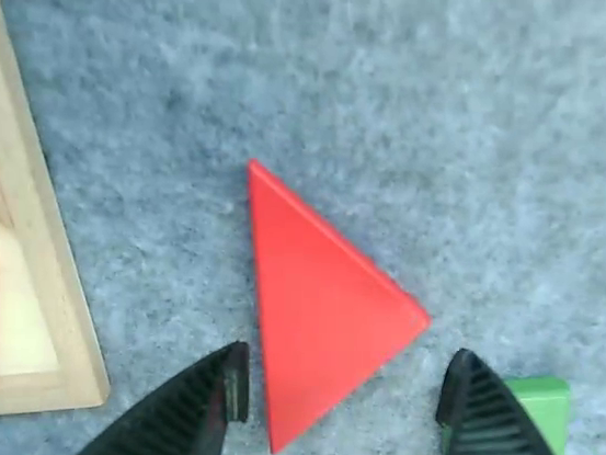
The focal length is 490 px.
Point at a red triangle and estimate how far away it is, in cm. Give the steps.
Position in the image: (335, 318)
Edges: (259, 306), (406, 294)
Span in pixels = √((406 − 259)² + (306 − 294)²) = 147 px
True span ≈ 4.0 cm
Distance = focal length × true span ÷ span in pixels = 490 × 4.0 ÷ 147 = 13.3 cm
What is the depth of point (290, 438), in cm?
15.1
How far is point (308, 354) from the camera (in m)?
0.140
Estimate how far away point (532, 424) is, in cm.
9.1
